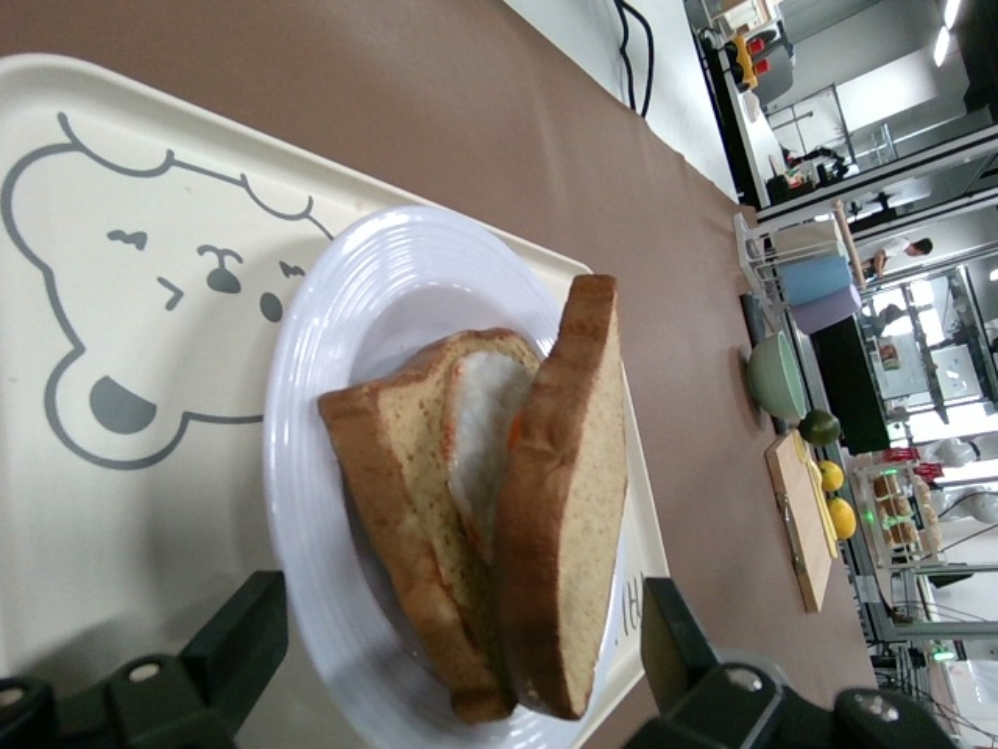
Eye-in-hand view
[request] Quick check: fingertips to the egg slice near <485, 418>, along the approach axis, how far in centimeters? Leave out the unit.
[reply] 5.4
[request] If I wanted my jaws lined up with the egg slice near <485, 418>, how far would I slide sideways in centimeters?
[reply] right by 0.4
[request] To aim the TCP right at the egg slice near <485, 418>, is that up or down in the image?
[reply] up
